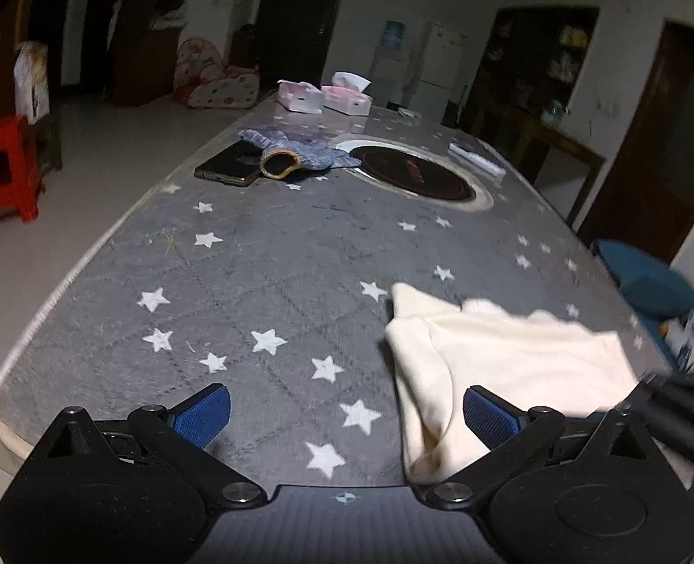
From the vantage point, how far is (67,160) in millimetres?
1839

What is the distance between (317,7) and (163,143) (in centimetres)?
313.6

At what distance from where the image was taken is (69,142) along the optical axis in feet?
6.84

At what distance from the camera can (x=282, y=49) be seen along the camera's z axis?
4056mm

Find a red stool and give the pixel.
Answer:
(3, 171)

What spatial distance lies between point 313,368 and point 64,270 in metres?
1.43

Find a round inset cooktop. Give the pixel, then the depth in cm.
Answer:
(414,176), 62.6 cm

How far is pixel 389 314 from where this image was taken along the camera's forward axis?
0.30 m

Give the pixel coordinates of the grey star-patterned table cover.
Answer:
[247, 288]

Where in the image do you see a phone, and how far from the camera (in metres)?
(228, 163), 0.454 metres

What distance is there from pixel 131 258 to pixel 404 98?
4.87 m

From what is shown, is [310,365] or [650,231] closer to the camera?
[310,365]

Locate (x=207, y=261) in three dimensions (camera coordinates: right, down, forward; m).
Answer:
(-0.122, -0.019, 0.303)

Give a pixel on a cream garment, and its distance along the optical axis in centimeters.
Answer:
(512, 357), 26.9 centimeters

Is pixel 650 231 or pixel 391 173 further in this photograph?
pixel 650 231

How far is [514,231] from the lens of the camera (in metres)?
0.54

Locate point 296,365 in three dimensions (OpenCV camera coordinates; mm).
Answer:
(-34, 56, 239)

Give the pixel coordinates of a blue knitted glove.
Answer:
[296, 151]

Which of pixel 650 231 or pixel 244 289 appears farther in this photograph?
pixel 650 231

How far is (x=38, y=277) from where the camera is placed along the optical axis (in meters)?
1.06

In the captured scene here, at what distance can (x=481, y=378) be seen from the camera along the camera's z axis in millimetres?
234

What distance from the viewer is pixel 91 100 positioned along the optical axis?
3019 mm

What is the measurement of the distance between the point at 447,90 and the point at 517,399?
482.4 centimetres
